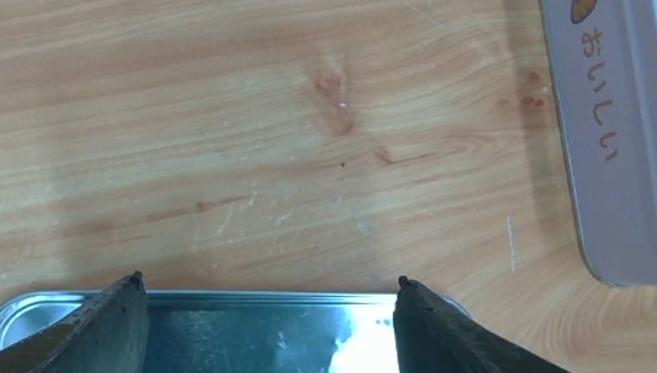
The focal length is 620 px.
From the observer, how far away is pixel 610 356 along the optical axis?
27.1cm

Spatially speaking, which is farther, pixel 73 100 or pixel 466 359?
pixel 73 100

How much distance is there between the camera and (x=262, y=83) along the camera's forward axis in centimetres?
24.4

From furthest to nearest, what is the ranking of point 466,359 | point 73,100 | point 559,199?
point 559,199 > point 73,100 > point 466,359

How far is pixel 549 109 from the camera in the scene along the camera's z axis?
277mm

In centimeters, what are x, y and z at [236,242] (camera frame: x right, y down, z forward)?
(-3.6, 2.2, 23.4)

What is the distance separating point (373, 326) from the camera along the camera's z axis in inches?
9.50

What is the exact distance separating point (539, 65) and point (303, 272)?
0.452 ft

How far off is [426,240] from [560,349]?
2.99 inches

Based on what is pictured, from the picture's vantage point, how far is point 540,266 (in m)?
0.267

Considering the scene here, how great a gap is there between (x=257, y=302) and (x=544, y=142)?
0.464 ft

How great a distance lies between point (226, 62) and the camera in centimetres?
24.1

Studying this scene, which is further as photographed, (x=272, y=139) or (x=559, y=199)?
(x=559, y=199)

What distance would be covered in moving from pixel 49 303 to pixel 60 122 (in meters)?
0.067

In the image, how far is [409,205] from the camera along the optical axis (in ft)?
0.836

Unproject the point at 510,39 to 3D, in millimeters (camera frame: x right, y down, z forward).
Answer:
(77, -63, 276)

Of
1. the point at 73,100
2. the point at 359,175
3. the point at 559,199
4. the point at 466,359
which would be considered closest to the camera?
the point at 466,359

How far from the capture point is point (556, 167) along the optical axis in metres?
0.275

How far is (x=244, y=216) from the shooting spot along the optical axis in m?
0.236

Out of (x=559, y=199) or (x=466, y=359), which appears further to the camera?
(x=559, y=199)

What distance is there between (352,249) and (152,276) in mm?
78

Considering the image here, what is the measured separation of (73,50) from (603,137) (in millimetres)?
208

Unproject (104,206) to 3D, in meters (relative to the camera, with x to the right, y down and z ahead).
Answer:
(-0.083, 0.008, 0.223)
